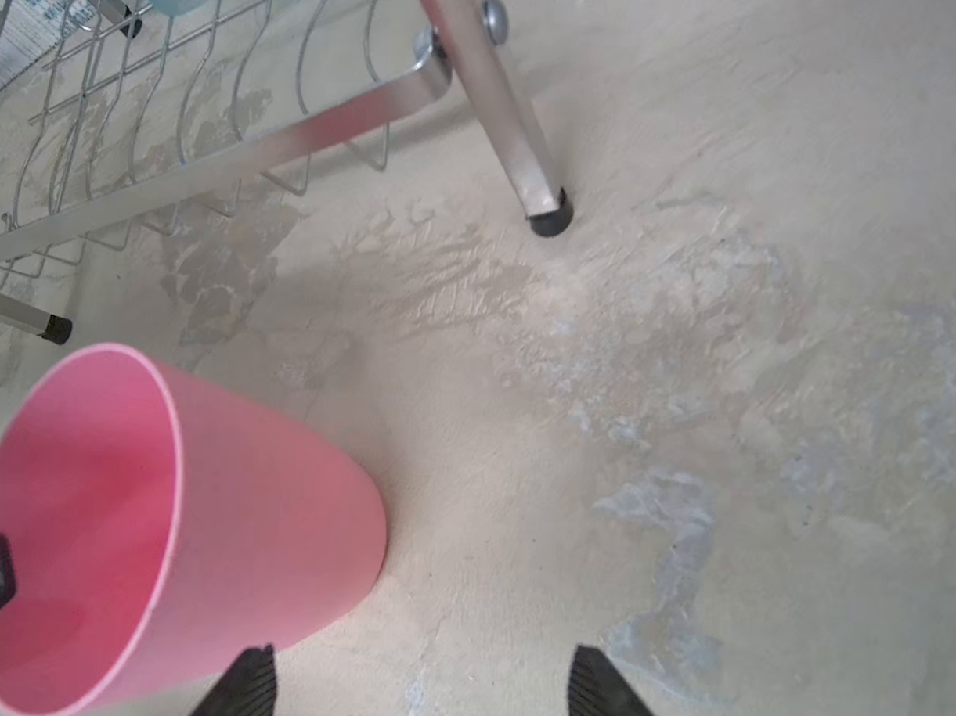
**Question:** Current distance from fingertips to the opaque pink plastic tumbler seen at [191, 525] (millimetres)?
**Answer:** 53 millimetres

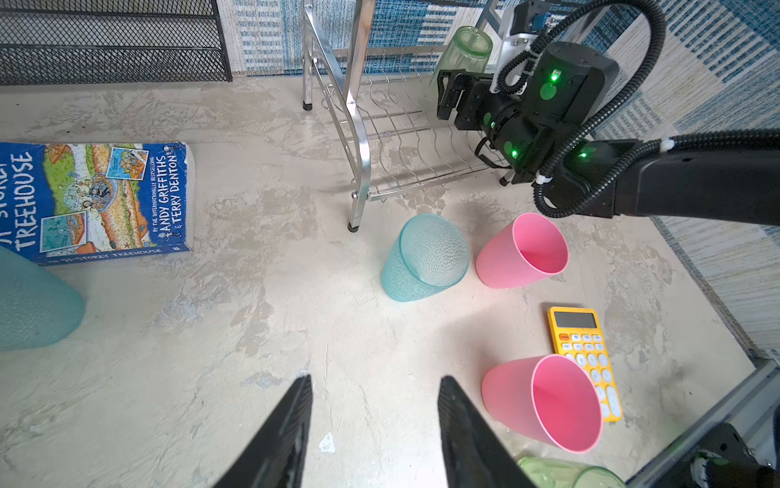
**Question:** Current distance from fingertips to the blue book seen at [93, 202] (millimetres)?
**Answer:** 395 millimetres

